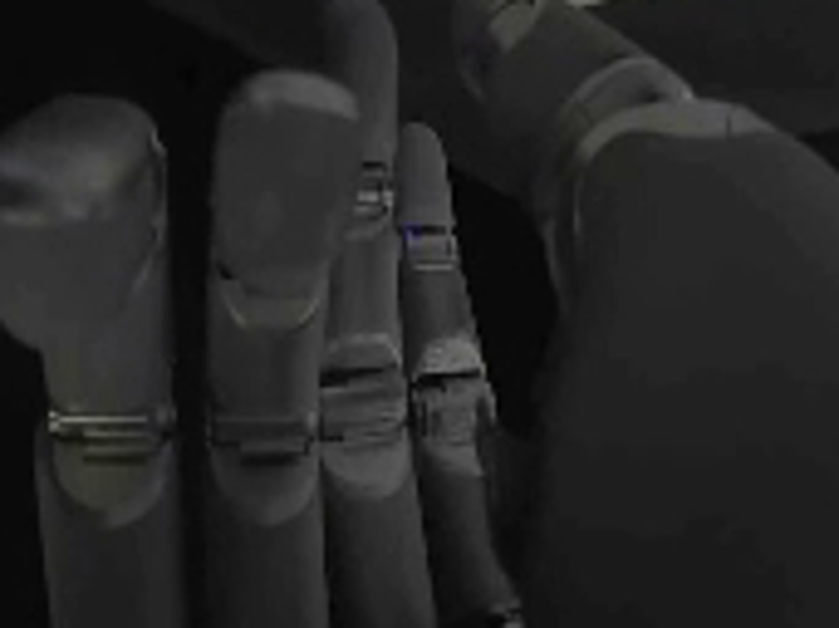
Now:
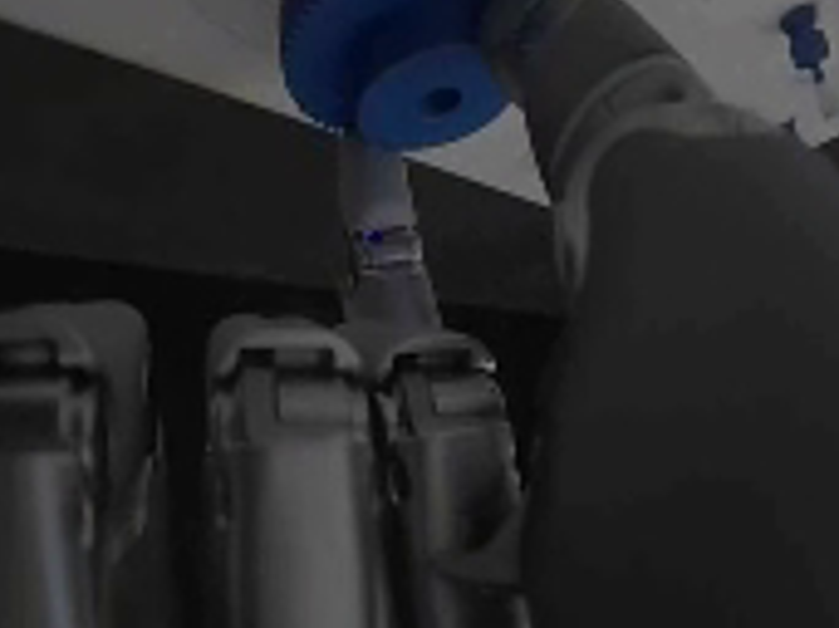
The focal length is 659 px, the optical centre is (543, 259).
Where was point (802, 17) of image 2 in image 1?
out of view
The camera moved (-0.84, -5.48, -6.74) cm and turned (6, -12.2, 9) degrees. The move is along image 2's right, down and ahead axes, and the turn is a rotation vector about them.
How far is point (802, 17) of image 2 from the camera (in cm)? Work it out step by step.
Same point in image 1: out of view, so can't triangulate
Estimated depth ≈ 20.9 cm
